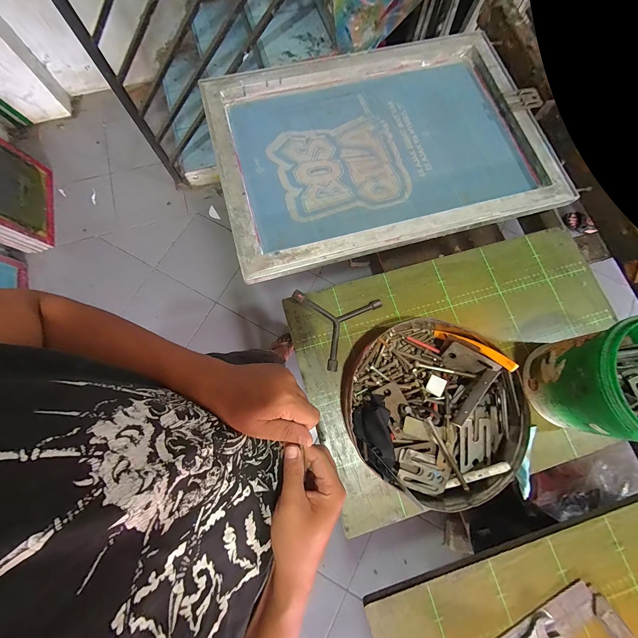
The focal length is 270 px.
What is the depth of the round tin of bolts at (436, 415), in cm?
43.2
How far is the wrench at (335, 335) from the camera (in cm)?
49.1
